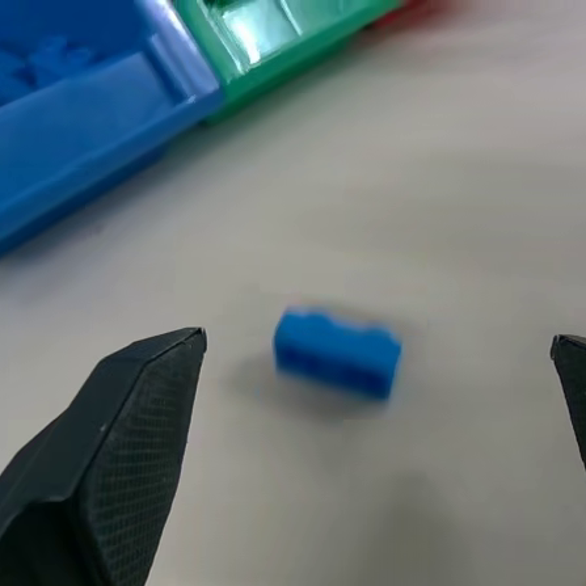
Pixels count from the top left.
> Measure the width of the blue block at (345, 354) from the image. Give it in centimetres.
1.8 centimetres
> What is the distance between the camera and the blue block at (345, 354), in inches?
5.3 inches
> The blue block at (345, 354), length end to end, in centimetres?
3.3 centimetres
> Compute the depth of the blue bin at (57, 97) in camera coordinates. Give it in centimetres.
15.6 centimetres
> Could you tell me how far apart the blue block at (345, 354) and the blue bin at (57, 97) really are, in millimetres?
118 millimetres
